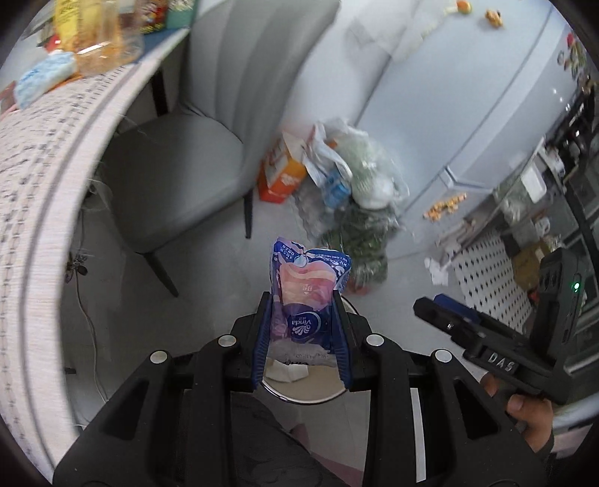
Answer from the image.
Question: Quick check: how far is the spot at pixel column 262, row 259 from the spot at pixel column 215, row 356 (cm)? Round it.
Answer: 86

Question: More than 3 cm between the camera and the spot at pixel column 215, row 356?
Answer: yes

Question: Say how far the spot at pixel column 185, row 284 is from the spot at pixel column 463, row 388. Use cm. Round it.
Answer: 88

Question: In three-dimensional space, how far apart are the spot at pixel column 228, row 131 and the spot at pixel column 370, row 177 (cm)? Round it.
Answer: 47

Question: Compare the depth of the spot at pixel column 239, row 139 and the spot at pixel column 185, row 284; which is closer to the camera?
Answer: spot at pixel column 239, row 139

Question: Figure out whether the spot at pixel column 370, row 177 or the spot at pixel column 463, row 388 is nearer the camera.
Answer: spot at pixel column 463, row 388

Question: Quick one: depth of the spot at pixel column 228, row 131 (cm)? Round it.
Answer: 60

